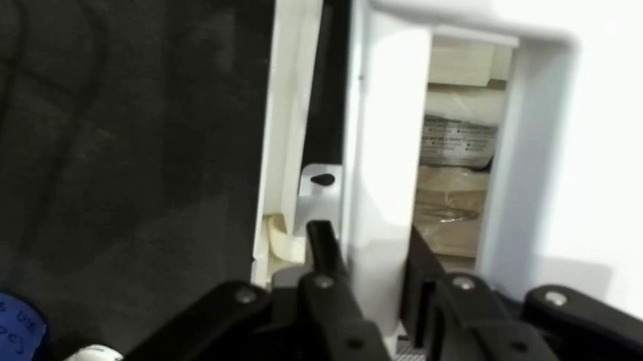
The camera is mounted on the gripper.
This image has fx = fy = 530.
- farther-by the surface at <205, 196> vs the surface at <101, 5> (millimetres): 50
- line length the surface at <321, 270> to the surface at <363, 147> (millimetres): 33
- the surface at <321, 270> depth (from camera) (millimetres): 137
